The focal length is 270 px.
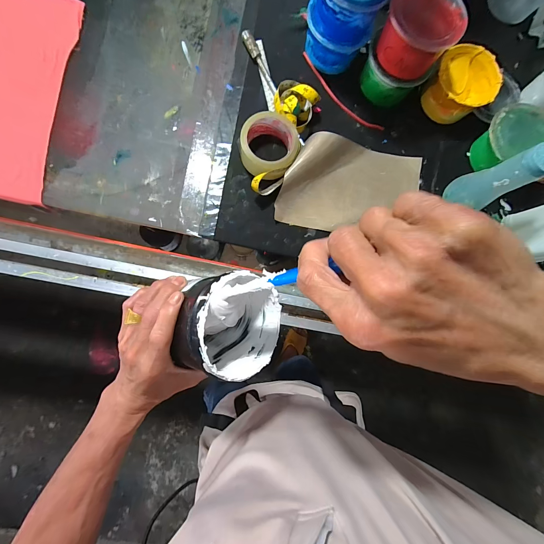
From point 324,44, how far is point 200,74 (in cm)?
22.7

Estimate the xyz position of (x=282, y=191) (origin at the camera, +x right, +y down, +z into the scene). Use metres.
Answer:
(0.017, -0.137, 0.464)

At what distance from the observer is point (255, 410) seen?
1.368ft

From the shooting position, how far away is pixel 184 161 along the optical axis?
48.3cm

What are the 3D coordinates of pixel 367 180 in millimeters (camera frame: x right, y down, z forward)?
(178, -172, 512)

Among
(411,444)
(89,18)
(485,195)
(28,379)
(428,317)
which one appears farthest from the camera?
(411,444)

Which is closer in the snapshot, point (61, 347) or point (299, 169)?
point (299, 169)

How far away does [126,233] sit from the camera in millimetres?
1234

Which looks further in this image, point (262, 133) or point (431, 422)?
point (431, 422)

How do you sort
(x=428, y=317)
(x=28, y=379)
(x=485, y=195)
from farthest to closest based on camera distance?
(x=28, y=379), (x=485, y=195), (x=428, y=317)

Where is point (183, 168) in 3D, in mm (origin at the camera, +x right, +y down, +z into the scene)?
(-156, -183, 482)

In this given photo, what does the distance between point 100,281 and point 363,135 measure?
1.720 ft

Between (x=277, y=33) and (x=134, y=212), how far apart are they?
0.43 metres

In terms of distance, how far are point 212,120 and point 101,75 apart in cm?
20.6

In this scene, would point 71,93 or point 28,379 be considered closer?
point 71,93

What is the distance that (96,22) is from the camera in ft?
1.61

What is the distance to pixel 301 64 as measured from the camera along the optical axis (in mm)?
517

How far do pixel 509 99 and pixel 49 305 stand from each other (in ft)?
5.44

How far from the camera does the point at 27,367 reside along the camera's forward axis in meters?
1.15

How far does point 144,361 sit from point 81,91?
50.3 centimetres

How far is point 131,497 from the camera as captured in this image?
1.12 metres

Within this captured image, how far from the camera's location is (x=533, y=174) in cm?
37.0

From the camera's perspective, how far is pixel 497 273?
0.11 meters
